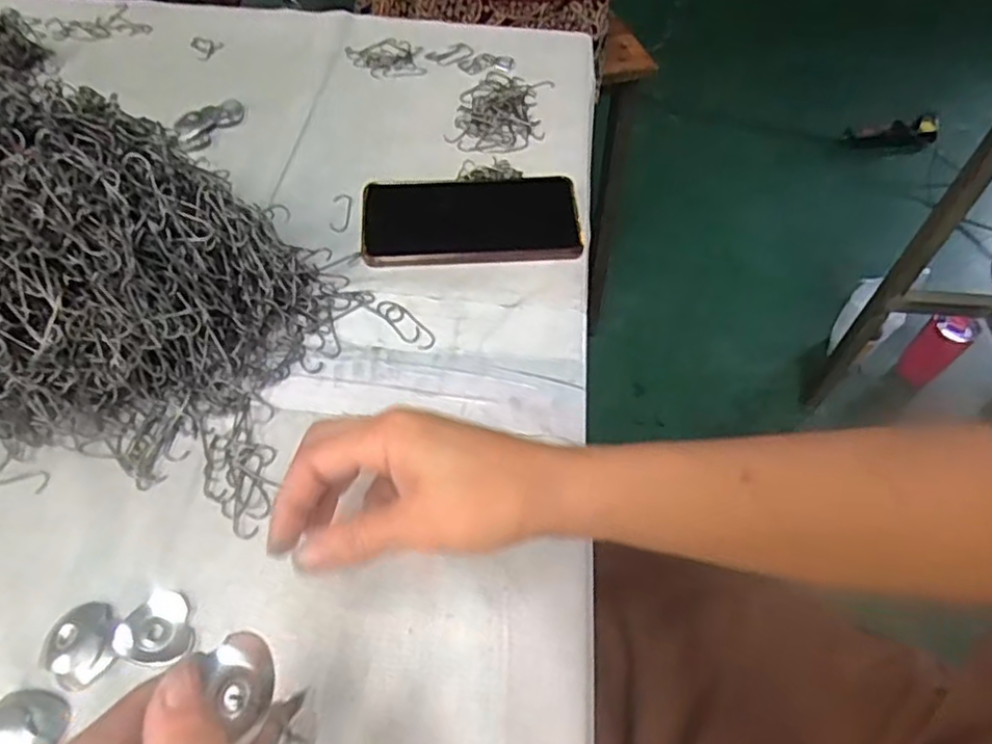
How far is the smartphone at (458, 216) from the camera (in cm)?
53.3
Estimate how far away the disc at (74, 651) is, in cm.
34.1
